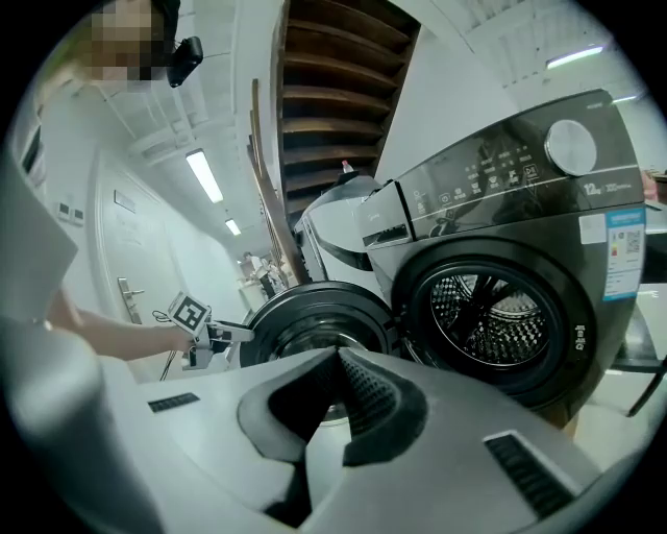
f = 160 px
- measured depth of the spot at (x=240, y=276): 4.0 m
- the spot at (x=206, y=155) distance to camera: 1.5 m
- the spot at (x=345, y=233) camera range: 0.8 m
- d(the spot at (x=252, y=269), the spot at (x=206, y=155)): 3.1 m
- the spot at (x=252, y=269) or the spot at (x=401, y=337) in front: The spot at (x=401, y=337)
- the spot at (x=401, y=337)–the spot at (x=271, y=282) distance: 4.0 m
- the spot at (x=271, y=282) depth: 4.0 m
